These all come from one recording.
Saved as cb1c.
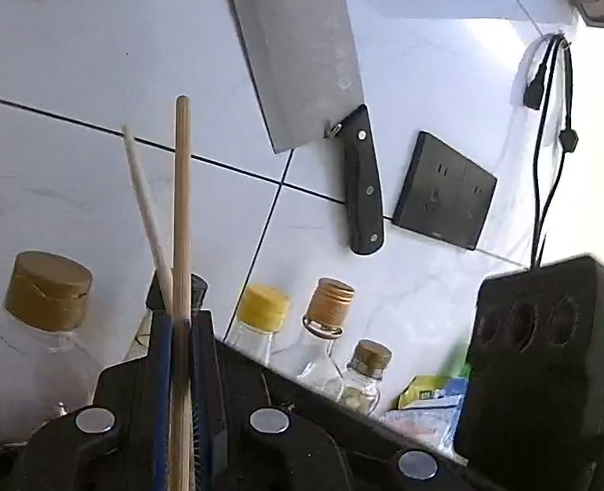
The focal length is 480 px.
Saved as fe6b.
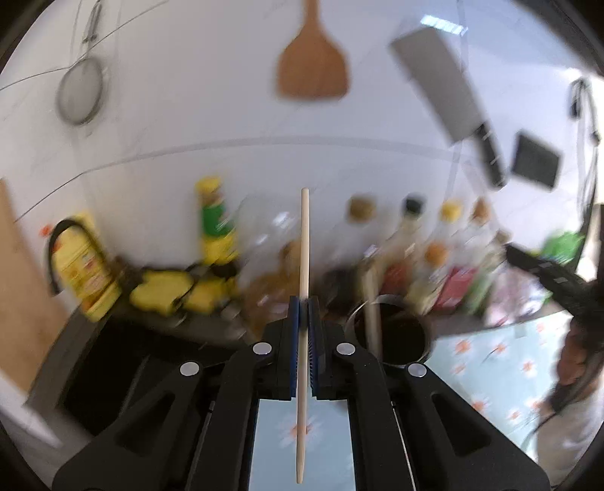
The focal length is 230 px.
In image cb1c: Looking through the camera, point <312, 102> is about 0.33 metres away.
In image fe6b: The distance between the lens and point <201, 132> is 0.31 metres.
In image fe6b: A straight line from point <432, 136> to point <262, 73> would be 0.27 metres long.
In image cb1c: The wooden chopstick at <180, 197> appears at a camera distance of 0.14 metres.
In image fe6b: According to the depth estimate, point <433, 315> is 0.42 metres from the camera.
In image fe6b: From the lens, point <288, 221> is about 0.29 metres away.
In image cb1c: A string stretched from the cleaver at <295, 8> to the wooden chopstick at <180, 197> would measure 0.21 metres.
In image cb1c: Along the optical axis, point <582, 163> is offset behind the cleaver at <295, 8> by 0.48 metres.
